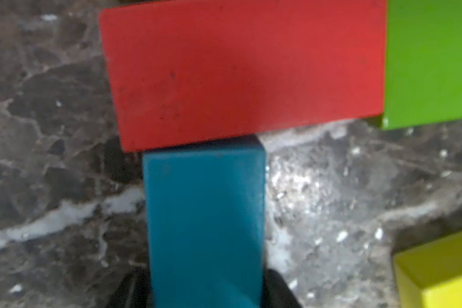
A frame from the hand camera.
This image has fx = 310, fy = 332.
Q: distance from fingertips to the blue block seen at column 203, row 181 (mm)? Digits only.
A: 42
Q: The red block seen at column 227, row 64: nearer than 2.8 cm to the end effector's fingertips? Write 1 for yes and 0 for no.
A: 0
